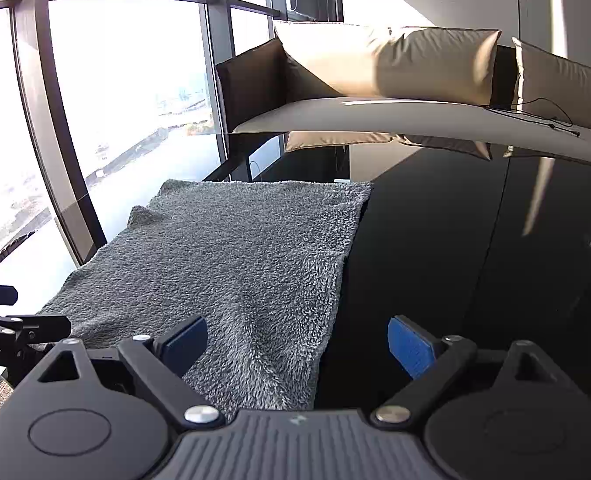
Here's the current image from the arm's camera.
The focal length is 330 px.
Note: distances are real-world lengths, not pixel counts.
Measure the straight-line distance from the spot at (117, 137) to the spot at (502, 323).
The Euclidean distance from the spot at (117, 137) to the spot at (502, 323) measures 169.2 cm.
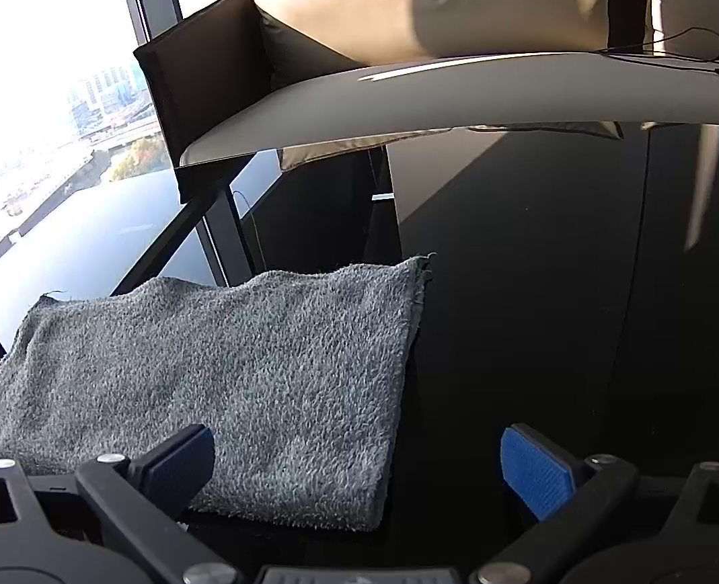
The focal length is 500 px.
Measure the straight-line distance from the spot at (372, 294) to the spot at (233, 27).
The Euclidean distance from the spot at (372, 294) to the spot at (233, 27) measures 110.2 cm.
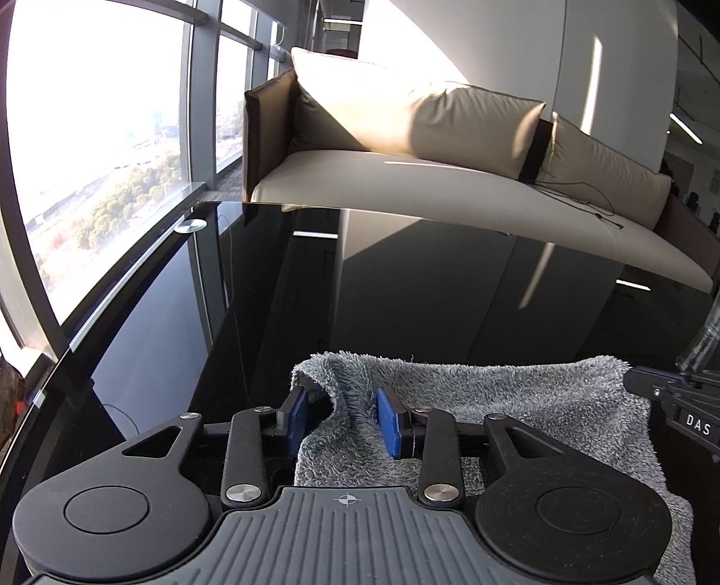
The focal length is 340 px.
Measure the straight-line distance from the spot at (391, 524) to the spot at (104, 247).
The Euclidean distance from the spot at (391, 524) to the spot at (104, 247) measures 151.2 cm.
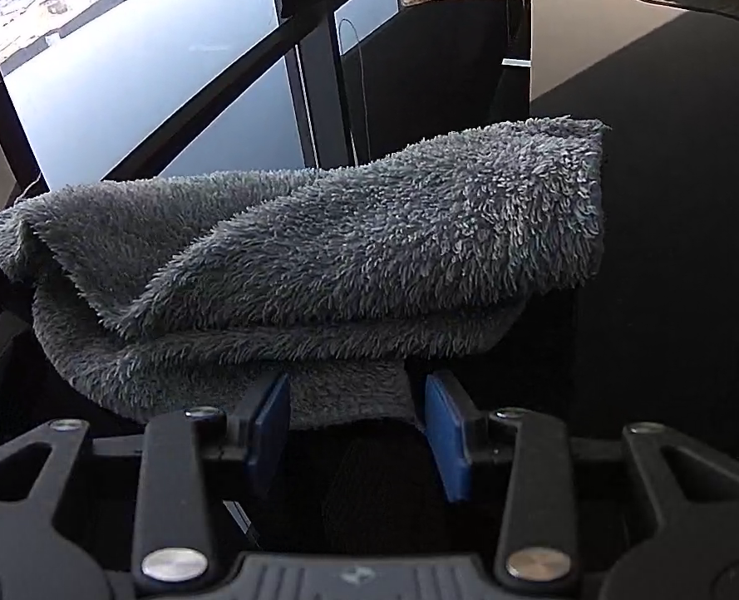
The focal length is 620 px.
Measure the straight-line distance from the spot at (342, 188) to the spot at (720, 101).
The Euclidean distance from the spot at (342, 188) to the spot at (720, 101) measures 24.2 cm.
